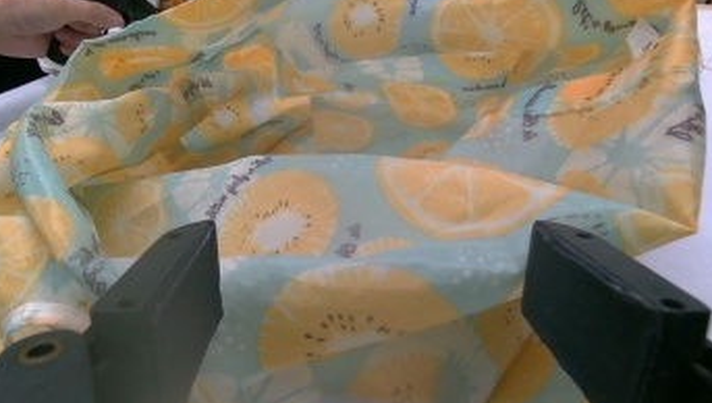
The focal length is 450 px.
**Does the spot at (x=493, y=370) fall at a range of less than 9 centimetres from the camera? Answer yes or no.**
No.

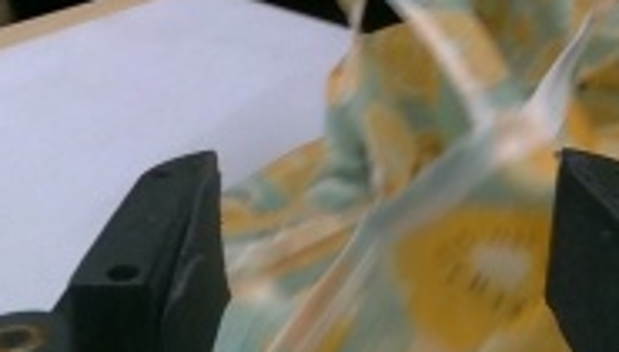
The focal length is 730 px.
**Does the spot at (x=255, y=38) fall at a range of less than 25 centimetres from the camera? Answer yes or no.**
No.

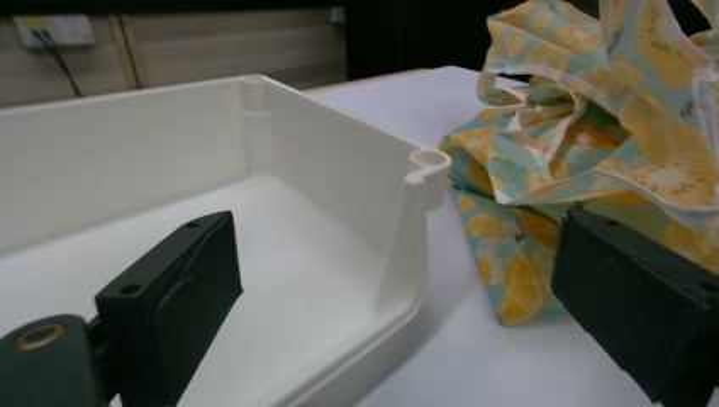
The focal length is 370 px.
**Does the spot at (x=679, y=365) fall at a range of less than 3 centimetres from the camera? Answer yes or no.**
No.

